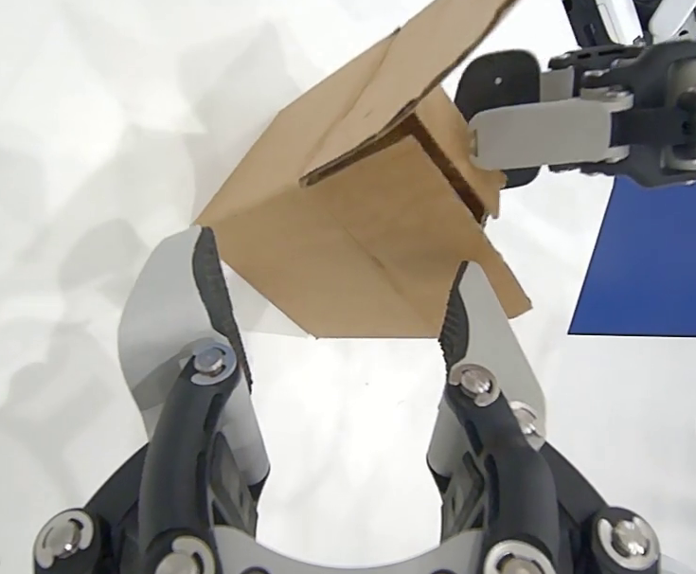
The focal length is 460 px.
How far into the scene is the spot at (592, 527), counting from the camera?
~0.071 m
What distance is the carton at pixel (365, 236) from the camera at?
~0.144 m
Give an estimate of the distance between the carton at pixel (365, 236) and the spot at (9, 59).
~0.133 m
